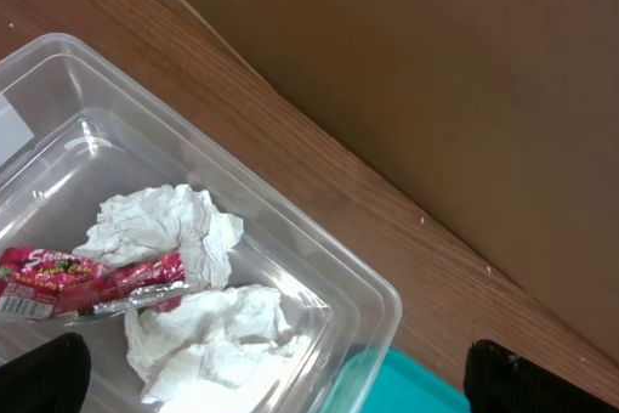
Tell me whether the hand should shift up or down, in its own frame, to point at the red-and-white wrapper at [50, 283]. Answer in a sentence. For pointing at the red-and-white wrapper at [50, 283], the required vertical shift in the end effector's frame is down.
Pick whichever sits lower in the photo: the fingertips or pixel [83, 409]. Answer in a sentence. Pixel [83, 409] is lower in the photo.
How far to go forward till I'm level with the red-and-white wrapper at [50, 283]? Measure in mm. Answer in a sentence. In the pointing direction, the distance still to close between the jaws and the red-and-white wrapper is 166 mm.
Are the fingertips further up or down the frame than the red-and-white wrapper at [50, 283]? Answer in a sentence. In the frame, the fingertips appear further down.
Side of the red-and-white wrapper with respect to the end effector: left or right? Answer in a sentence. With the gripper as reference, the red-and-white wrapper sits to the left.
